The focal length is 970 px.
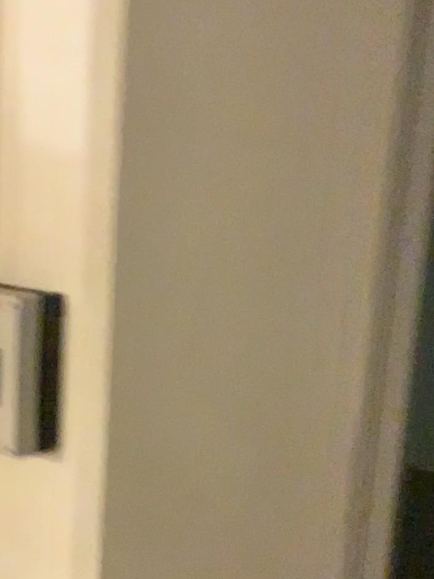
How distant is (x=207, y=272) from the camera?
153 centimetres

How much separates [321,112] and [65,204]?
20.2 inches

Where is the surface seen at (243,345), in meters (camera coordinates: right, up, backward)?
(0.05, -0.10, -1.64)

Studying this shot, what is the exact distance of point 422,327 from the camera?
2.96m

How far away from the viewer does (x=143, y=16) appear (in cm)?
136

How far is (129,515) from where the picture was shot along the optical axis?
4.81 feet

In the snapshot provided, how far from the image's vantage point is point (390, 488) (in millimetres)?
2060

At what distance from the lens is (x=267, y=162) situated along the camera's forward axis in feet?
5.29

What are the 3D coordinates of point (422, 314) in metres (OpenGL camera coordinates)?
(0.62, -0.08, -2.97)

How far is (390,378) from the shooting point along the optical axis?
2.00 metres

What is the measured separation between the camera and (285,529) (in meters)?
1.83

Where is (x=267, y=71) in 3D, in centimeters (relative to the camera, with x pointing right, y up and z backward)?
(8, 34, -158)

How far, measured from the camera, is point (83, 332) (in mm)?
1423
